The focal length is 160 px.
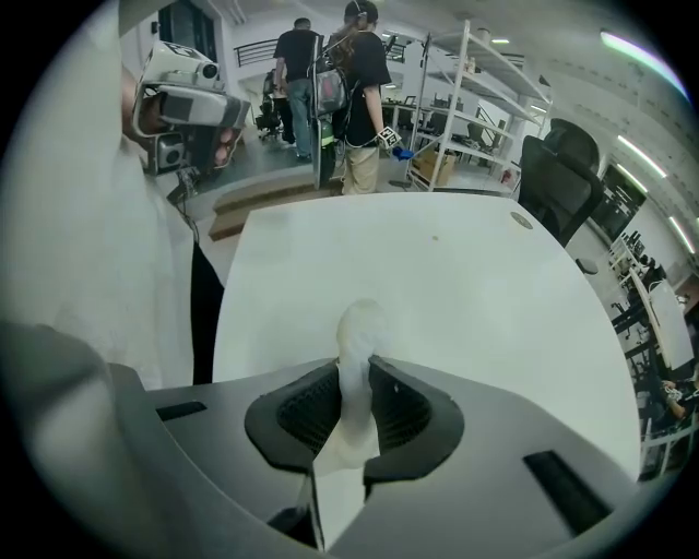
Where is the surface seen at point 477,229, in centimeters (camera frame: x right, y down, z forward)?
(18.6, -7.5, 21.7)

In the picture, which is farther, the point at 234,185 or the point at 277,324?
the point at 234,185

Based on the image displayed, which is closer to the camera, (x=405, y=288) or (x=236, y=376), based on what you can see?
(x=236, y=376)

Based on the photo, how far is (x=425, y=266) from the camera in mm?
169

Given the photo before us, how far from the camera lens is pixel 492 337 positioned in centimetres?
12.2

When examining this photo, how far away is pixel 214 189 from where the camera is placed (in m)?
1.658

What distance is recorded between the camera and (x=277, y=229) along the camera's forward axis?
20.0 centimetres

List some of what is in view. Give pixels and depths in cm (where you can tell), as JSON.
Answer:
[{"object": "table", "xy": [438, 273], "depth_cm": 16.4}, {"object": "shelving rack", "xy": [480, 120]}, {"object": "tissue", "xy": [360, 329]}]

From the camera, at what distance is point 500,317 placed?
134 millimetres

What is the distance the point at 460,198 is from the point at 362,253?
25.6 centimetres

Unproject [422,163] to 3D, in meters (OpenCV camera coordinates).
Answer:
(0.816, -1.449, 1.753)

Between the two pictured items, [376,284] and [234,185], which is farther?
[234,185]

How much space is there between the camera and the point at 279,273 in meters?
0.159

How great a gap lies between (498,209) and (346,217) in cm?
32.1

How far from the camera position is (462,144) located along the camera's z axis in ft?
4.912

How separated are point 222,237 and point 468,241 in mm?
1922

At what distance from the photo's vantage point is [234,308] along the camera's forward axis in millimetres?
134

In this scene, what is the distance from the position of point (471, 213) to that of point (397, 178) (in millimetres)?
2275
